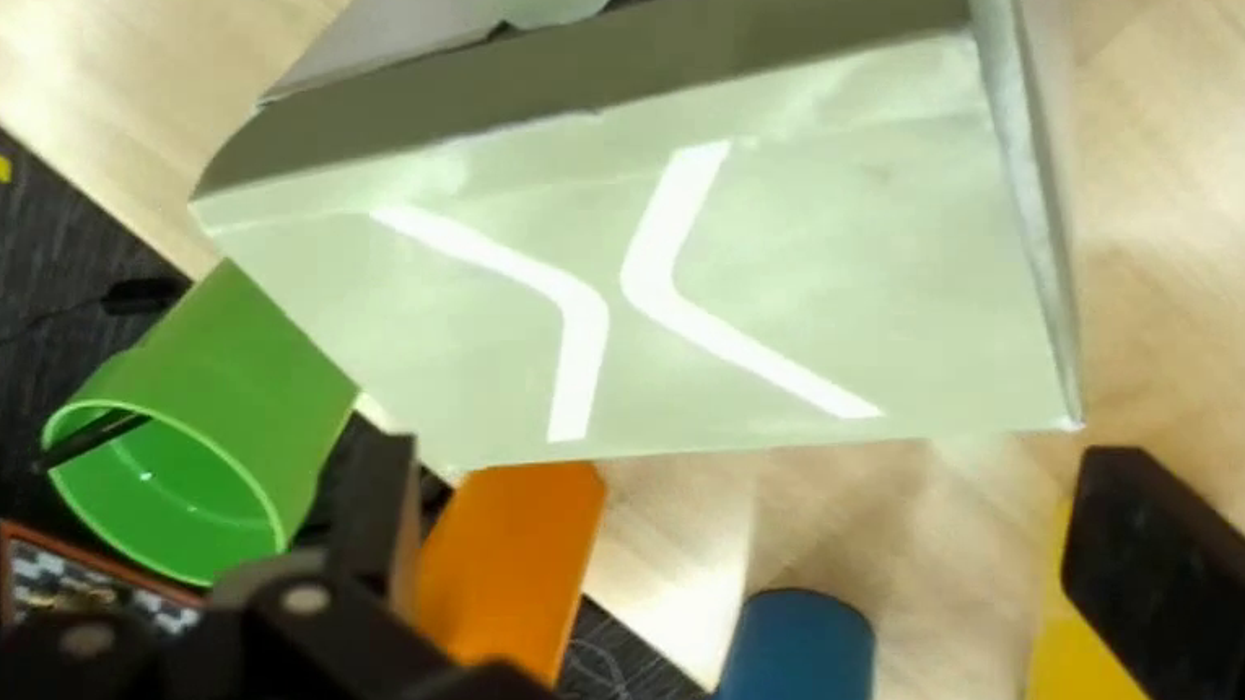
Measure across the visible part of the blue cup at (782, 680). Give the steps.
Actual size ≈ 6.6 cm
Edge pixels: (720, 680), (873, 680)
Apparent size = 873 − 720 = 153 px
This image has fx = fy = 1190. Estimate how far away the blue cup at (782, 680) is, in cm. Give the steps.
Depth = focal length × actual size / apparent size = 1190 × 6.6 / 153 = 51.3 cm
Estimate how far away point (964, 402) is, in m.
0.248
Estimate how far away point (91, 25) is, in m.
0.469
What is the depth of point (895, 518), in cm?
50.4
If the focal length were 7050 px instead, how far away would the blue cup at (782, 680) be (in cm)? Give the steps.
Depth = focal length × actual size / apparent size = 7050 × 6.6 / 153 = 304.1 cm
